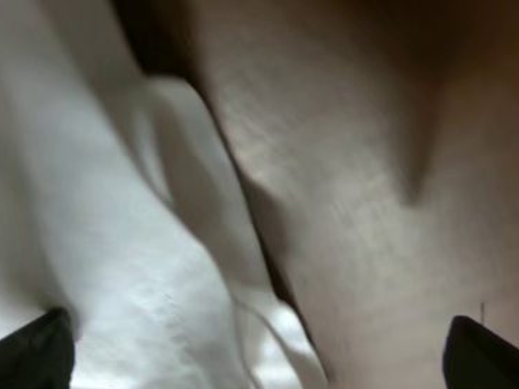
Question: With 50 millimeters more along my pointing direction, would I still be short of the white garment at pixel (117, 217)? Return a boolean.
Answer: false

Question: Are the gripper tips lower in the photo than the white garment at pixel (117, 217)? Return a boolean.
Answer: true

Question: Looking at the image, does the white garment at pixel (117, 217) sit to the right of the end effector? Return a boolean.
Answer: false

